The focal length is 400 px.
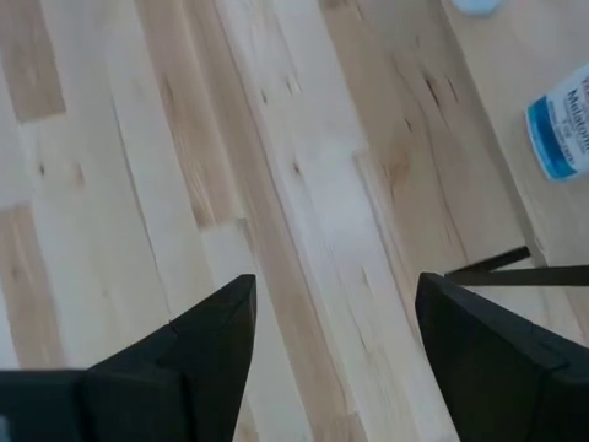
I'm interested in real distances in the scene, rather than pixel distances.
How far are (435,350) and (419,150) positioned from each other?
1.038 ft

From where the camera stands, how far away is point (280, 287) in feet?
1.165

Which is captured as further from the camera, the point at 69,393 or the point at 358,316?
the point at 358,316

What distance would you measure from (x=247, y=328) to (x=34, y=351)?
335mm

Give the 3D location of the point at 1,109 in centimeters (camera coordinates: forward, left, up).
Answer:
(37.1, 27.3, 10.4)

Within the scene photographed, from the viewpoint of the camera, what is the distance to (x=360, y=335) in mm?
351

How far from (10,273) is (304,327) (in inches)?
10.33

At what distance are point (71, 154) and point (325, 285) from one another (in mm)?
262

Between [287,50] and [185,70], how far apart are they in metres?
0.101

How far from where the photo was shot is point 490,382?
0.071 m

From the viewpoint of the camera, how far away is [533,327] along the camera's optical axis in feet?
0.238

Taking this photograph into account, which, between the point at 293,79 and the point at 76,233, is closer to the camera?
the point at 76,233

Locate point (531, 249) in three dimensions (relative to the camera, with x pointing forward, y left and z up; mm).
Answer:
(230, -139, -17)

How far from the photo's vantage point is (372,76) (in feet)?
1.283

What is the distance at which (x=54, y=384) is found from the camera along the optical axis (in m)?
0.035

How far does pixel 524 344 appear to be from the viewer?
0.065 metres

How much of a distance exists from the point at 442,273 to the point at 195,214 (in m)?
0.232

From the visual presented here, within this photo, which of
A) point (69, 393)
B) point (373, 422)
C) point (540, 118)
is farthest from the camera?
point (373, 422)

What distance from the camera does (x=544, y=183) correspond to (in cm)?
22.7

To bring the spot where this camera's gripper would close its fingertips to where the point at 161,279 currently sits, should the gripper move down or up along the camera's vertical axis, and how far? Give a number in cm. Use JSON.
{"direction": "down", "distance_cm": 3.2}

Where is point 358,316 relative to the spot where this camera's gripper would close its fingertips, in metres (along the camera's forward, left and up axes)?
(0.245, -0.046, -0.066)

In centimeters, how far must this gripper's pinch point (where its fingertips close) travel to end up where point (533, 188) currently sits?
17.5

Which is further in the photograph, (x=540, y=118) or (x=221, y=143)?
(x=221, y=143)

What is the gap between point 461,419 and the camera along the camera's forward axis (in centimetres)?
8.2

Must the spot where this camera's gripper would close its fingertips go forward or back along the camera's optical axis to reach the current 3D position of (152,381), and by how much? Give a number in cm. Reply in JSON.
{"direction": "back", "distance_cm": 6.0}

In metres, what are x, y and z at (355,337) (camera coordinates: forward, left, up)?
(0.351, -0.054, -0.103)

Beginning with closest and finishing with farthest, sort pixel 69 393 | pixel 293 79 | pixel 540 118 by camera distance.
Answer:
pixel 69 393
pixel 540 118
pixel 293 79
